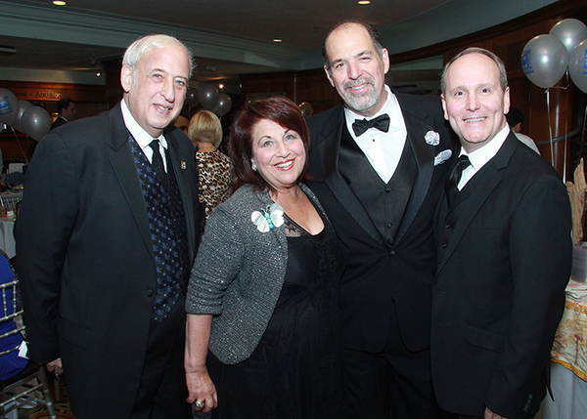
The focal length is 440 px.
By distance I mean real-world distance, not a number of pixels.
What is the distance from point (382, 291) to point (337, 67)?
1.03 m

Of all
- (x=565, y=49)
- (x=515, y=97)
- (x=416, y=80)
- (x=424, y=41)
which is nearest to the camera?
(x=565, y=49)

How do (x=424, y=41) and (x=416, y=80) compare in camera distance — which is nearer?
(x=424, y=41)

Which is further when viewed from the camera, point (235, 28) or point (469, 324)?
point (235, 28)

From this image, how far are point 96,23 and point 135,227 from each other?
24.0 ft

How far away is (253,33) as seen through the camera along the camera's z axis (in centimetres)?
883

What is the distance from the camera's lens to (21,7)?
6.84 meters

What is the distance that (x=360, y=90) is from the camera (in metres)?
1.96

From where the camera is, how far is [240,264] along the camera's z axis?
5.32 feet

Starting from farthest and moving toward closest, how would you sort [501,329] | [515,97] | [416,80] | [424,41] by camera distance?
[416,80] > [424,41] > [515,97] > [501,329]

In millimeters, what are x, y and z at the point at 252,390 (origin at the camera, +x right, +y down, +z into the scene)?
(-151, 674, 1648)

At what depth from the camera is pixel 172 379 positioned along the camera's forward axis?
5.85 feet

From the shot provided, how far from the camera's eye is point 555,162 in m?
5.48

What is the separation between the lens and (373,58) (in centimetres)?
200

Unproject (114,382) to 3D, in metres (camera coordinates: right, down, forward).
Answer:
(-0.64, 0.62, 1.59)

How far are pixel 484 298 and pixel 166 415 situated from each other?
1.32 meters

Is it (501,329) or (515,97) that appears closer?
(501,329)

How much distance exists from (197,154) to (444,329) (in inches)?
127

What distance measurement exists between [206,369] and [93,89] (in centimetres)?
1303

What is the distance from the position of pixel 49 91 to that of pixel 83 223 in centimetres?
1259

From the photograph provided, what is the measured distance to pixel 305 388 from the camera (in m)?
1.68

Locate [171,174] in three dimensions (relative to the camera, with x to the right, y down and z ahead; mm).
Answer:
(-500, -145, 1818)

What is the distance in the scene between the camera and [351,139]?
1998 millimetres
